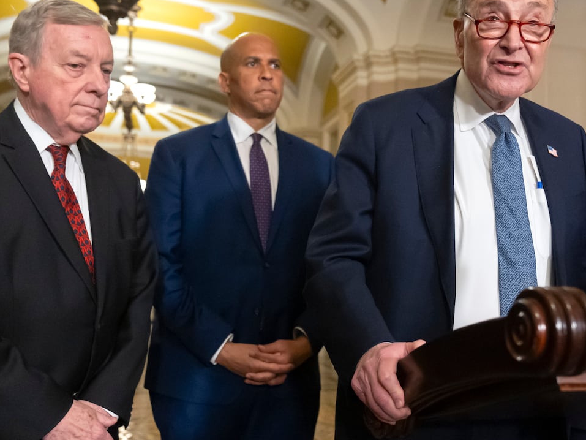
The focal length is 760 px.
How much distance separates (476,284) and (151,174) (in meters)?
1.26

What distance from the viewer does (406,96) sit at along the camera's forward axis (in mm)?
1485

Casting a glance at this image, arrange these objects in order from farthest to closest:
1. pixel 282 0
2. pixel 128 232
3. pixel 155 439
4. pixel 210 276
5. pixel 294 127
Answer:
1. pixel 294 127
2. pixel 282 0
3. pixel 155 439
4. pixel 210 276
5. pixel 128 232

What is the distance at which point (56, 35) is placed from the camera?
1607mm

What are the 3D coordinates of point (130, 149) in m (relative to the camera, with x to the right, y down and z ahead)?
(-4.27, -1.86, 20.24)

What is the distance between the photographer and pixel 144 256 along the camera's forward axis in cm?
180

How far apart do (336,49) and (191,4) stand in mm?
2241

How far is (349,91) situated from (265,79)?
23.5 ft

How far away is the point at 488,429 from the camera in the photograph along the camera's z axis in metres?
1.28

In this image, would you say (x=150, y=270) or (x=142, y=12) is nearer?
(x=150, y=270)

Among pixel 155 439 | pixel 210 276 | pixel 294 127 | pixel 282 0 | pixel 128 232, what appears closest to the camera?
pixel 128 232

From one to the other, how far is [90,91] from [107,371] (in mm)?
596

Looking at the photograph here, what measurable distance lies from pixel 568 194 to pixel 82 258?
991 mm

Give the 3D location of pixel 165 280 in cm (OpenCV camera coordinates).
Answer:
(-36, 17, 216)

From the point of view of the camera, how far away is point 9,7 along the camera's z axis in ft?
36.4

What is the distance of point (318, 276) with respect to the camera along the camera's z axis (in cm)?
131

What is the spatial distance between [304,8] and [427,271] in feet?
28.2

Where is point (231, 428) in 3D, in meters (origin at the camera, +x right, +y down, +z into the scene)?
(-0.17, 0.59, 2.11)

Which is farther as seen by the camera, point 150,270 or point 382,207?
point 150,270

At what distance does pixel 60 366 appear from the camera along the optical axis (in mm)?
1563

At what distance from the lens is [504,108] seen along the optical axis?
146 cm

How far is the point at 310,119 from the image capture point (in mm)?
13084

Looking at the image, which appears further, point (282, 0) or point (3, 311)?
point (282, 0)
